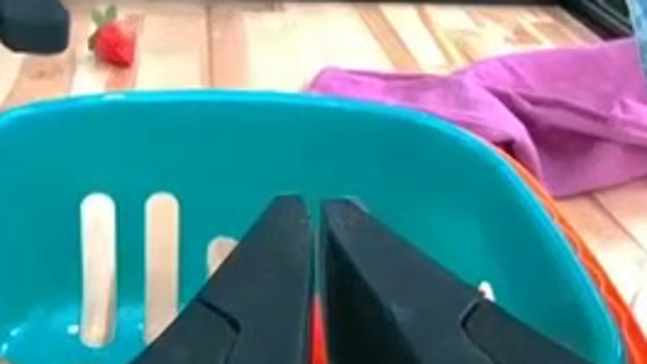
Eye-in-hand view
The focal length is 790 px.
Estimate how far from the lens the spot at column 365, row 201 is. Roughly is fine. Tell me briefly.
The camera is separated from the spot at column 365, row 201 by 332mm.
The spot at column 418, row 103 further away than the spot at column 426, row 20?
No
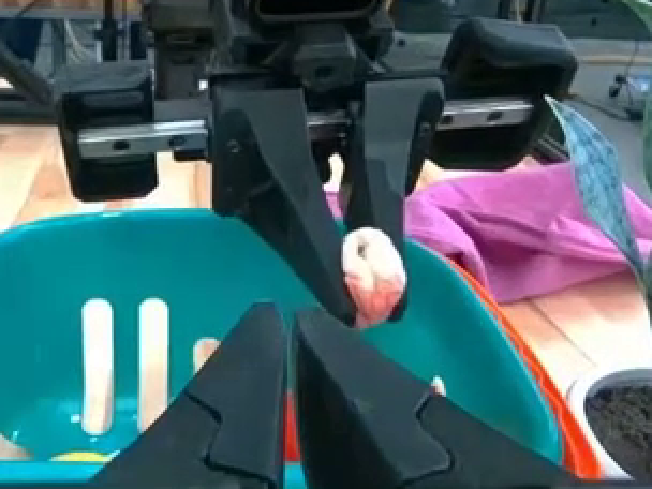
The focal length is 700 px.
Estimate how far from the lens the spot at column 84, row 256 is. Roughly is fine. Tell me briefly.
The camera is separated from the spot at column 84, row 256 by 305mm.
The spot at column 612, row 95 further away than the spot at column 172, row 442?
Yes
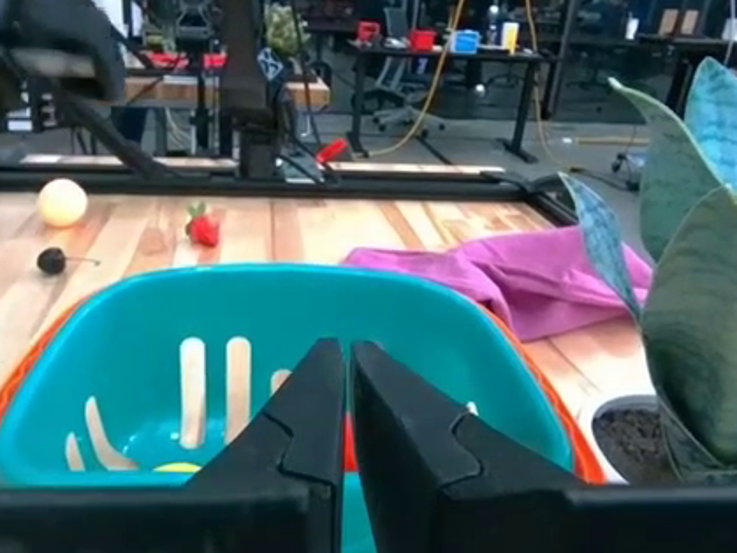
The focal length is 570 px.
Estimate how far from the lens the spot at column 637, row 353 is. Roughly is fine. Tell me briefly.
The camera is separated from the spot at column 637, row 353 by 476mm.
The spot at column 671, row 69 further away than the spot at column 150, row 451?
Yes
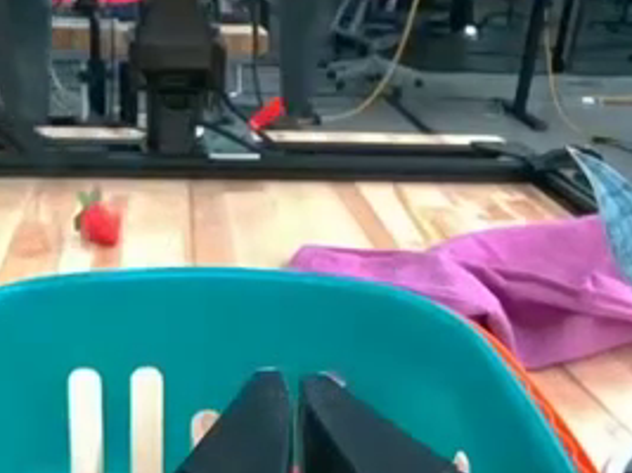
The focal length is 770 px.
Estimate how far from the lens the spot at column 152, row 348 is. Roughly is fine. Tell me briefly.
The camera is separated from the spot at column 152, row 348 by 318mm.
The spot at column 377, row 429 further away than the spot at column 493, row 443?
No
